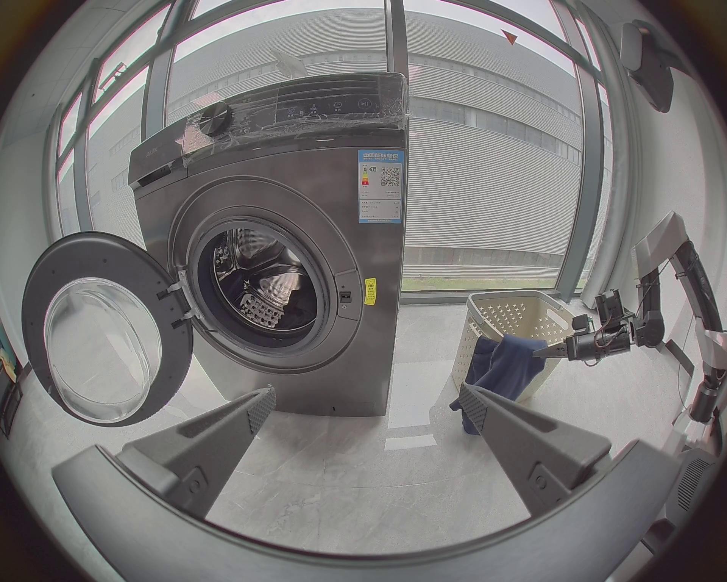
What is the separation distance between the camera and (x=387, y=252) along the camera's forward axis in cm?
32.2

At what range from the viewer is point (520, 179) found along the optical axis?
36.07 inches

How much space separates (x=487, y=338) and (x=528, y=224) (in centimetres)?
114.6

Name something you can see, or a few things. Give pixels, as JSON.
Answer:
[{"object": "drum", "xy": [260, 285]}]

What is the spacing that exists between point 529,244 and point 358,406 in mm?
1485

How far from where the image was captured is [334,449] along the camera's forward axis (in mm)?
489

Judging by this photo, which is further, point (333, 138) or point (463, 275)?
point (463, 275)

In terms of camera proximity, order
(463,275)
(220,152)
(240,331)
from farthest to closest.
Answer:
(463,275) > (240,331) > (220,152)

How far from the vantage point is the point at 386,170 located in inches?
10.28

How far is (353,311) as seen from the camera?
0.382 meters

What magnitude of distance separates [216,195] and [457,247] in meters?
1.204

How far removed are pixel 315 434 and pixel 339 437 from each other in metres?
0.078

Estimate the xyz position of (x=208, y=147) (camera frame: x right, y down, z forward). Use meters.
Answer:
(-0.255, -0.235, 0.224)

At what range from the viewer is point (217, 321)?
409 millimetres

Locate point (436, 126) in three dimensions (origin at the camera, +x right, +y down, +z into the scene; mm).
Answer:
(383, -860, 813)

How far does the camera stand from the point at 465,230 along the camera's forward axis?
1.083m

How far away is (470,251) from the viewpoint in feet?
3.761

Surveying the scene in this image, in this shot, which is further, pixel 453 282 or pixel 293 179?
pixel 453 282
